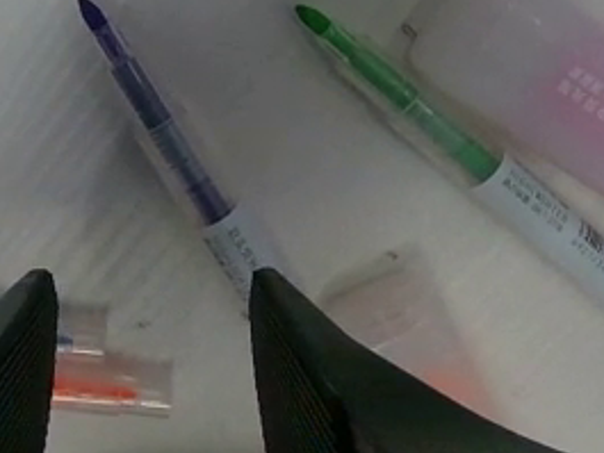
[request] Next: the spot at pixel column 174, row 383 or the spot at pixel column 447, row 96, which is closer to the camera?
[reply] spot at pixel column 447, row 96
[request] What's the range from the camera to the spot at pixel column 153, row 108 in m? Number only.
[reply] 0.153
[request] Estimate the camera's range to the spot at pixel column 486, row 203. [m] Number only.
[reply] 0.173
